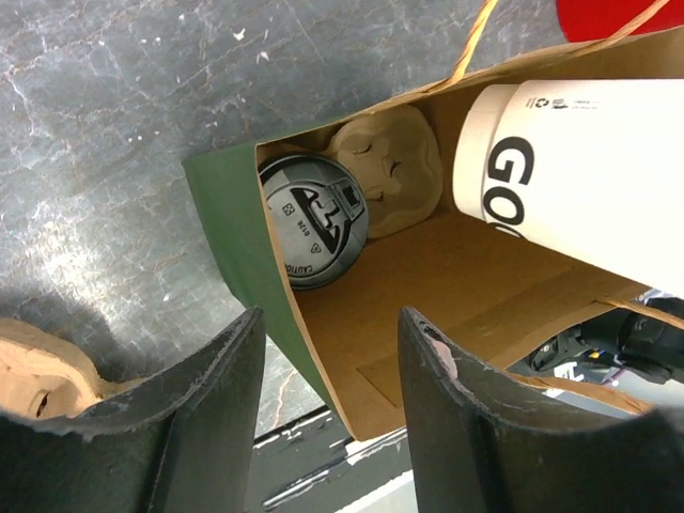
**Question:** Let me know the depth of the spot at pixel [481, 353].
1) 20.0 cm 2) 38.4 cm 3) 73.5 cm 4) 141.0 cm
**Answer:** 1) 20.0 cm

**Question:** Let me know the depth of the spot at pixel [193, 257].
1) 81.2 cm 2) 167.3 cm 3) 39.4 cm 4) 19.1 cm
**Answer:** 3) 39.4 cm

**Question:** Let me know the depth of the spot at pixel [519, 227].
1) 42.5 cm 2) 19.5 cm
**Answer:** 2) 19.5 cm

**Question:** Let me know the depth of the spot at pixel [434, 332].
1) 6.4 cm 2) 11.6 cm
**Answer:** 2) 11.6 cm

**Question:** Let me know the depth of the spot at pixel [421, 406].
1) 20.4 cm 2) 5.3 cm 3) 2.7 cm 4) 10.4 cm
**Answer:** 4) 10.4 cm

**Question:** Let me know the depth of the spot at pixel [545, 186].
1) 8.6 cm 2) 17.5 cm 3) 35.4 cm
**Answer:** 2) 17.5 cm

